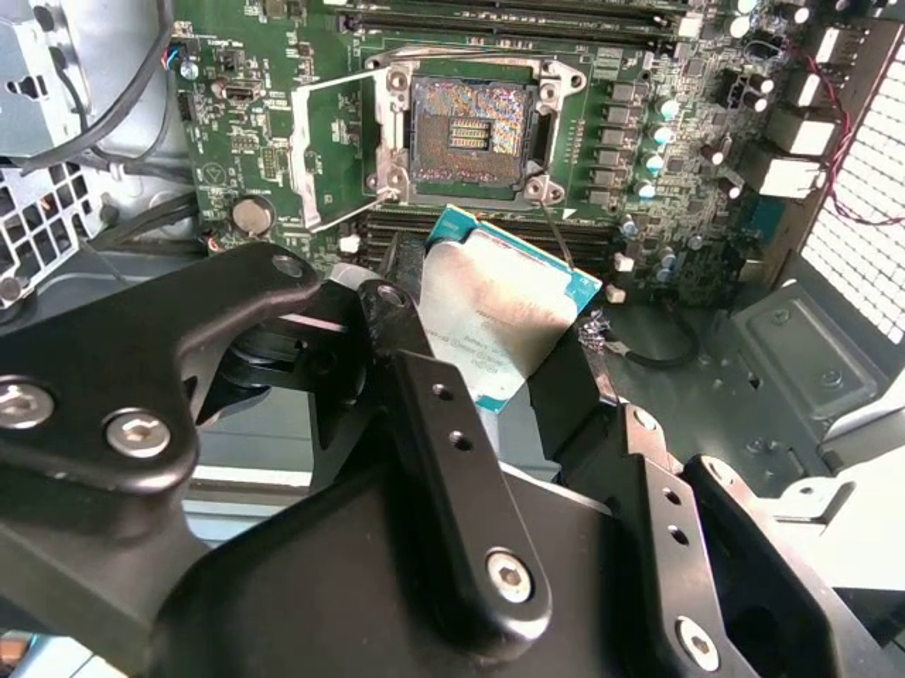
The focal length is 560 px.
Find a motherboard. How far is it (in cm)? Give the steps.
Position in the image: (608, 123)
Opposite edges: (191, 152), (823, 152)
Apparent size = 823 - 191 = 632 px
Physical size ≈ 30.3 cm
Depth = focal length × physical size / apparent size = 560 × 30.3 / 632 = 26.8 cm
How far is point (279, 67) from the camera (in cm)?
26.1
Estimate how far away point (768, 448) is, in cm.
23.3
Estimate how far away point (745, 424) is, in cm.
24.8
